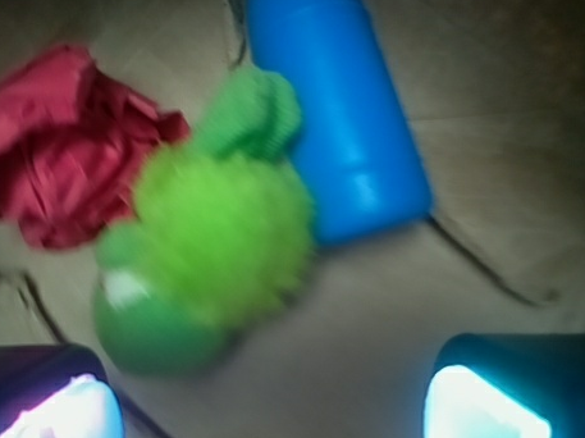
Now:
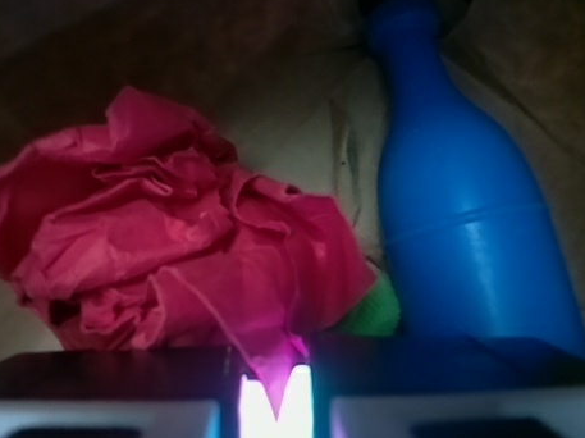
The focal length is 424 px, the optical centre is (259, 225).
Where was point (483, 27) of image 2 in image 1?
out of view
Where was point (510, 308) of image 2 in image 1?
[328, 78]
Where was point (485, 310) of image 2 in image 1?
[310, 81]
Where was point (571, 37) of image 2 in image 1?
out of view
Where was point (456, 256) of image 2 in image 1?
[291, 47]
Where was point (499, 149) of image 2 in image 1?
out of view
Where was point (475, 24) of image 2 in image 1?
out of view
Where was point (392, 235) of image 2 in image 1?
[255, 46]
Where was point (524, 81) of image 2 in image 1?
out of view
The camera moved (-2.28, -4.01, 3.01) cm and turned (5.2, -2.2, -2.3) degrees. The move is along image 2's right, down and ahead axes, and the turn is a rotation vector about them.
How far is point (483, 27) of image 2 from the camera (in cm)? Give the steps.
Same point in image 1: out of view, so can't triangulate
Depth by eye: about 9.5 cm
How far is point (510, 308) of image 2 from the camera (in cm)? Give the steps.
Same point in image 1: (328, 78)
Lens distortion: too large to triangulate
Depth by eye: about 7.3 cm
